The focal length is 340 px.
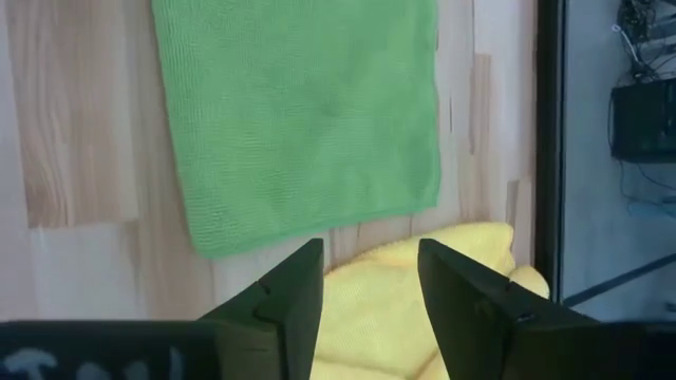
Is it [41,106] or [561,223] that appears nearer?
[41,106]

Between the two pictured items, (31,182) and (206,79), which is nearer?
(31,182)

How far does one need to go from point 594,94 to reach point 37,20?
255.0cm

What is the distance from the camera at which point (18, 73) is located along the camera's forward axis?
0.151 metres

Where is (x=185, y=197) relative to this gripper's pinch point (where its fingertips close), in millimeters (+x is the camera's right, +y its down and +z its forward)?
(-95, -16, 79)

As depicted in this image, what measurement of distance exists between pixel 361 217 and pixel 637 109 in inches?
101.61

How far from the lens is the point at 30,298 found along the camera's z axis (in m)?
0.157

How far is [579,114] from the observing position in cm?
196.0

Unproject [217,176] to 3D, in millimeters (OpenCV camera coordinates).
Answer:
(-70, -9, 196)

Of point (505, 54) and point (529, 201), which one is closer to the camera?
point (505, 54)

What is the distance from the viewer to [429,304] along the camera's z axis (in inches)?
3.72

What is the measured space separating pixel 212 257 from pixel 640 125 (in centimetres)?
266.5

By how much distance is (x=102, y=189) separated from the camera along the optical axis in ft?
0.554

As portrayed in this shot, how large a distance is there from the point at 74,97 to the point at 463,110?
26.8cm

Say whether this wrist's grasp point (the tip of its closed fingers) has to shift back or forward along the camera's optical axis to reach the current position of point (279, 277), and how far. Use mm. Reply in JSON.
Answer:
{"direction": "back", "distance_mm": 32}

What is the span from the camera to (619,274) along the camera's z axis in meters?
2.308

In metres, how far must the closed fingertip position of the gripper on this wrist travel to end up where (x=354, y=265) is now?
0.136

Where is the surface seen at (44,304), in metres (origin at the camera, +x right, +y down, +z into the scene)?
(-0.138, 0.052, 0.159)

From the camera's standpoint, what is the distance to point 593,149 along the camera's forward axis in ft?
6.727

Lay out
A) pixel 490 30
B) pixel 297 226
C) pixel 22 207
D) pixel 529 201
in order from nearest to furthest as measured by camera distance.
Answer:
pixel 22 207 < pixel 297 226 < pixel 490 30 < pixel 529 201

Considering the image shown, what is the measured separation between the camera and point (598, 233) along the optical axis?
2136 mm

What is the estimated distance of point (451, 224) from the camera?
295mm

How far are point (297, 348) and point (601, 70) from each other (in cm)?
267.2

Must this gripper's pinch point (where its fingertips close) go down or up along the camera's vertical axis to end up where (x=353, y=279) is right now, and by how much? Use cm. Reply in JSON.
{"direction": "down", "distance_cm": 4.2}

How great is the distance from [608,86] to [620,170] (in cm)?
56.0

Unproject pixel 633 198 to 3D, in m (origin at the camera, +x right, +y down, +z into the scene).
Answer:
(2.002, 0.042, 2.323)

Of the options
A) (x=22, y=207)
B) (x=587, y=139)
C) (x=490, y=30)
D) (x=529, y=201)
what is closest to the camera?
(x=22, y=207)
